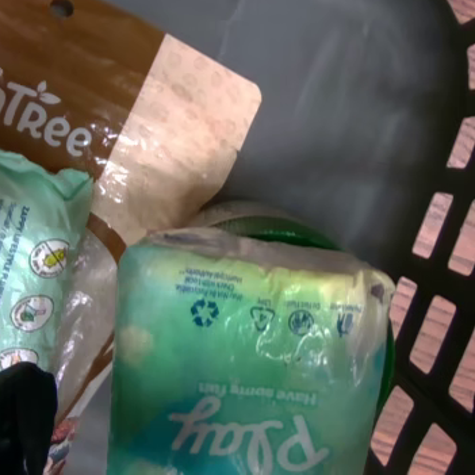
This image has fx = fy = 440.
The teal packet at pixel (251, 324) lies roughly 26 millimetres from the fingertips.
